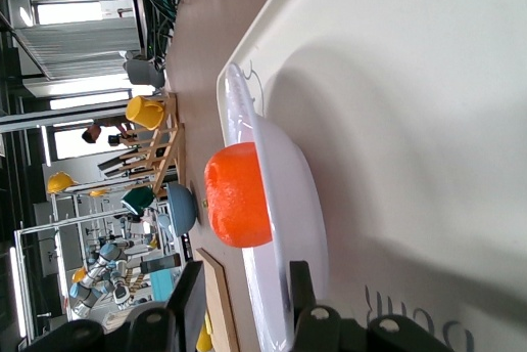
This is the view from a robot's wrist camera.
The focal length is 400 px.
how far to strafe and how far to raise or lower to aim at the plate at (294, 187)
I need it in centimeters. right: 2.3 centimetres, up: 2.9 centimetres
How far in the gripper's pointing direction does the plate at (294, 187) lie beyond the fingertips (centimeters)? 4.2 centimetres
